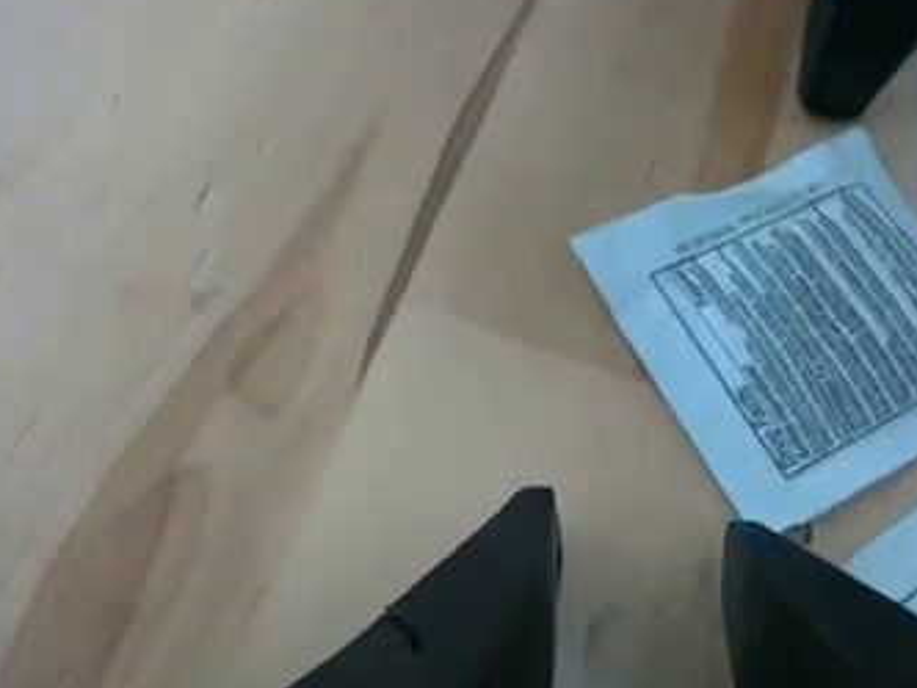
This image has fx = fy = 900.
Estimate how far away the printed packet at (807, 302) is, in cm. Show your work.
Real span ≈ 4.8 cm
Edge pixels: (734, 185), (907, 462)
Span in the image = √((907 - 734)² + (462 - 185)²) = 327 px
Distance from the camera = focal length × real span / span in the image = 900 × 4.8 / 327 = 13.2 cm
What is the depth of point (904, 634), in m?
0.075
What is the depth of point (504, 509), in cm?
10.5
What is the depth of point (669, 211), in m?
0.135
